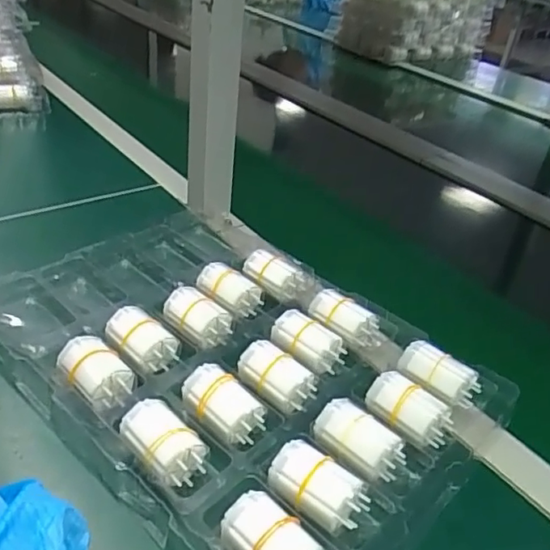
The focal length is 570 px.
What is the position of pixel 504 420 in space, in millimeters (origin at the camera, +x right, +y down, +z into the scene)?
(193, 123, 475)

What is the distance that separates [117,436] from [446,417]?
24.4cm

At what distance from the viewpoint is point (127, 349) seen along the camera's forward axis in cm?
47.0

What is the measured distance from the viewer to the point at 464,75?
1.866 metres

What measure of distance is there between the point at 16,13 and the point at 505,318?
140.9cm

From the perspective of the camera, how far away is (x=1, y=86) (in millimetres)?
940

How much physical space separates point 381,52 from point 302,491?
1.649 metres

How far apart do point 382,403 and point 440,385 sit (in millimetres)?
57

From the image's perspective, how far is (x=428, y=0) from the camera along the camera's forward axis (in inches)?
64.62

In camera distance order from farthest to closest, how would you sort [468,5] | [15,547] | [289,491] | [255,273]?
[468,5] > [255,273] > [289,491] > [15,547]

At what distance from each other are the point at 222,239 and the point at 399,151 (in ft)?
1.678

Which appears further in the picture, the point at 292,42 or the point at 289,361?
the point at 292,42

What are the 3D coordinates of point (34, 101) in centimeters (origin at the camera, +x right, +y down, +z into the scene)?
(-41.5, -29.9, 97.4)

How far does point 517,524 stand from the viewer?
16.73 inches

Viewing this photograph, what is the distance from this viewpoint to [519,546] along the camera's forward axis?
0.420 meters

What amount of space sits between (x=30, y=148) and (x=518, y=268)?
1.262m

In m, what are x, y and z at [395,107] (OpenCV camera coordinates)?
(0.383, -0.536, 1.803)

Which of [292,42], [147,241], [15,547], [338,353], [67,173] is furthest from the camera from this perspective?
[292,42]

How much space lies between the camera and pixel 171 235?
0.652 metres

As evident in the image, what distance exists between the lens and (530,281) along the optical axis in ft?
4.987

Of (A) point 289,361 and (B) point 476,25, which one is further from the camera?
(B) point 476,25

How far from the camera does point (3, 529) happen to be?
0.890ft

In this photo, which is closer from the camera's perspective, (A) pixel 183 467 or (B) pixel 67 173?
(A) pixel 183 467
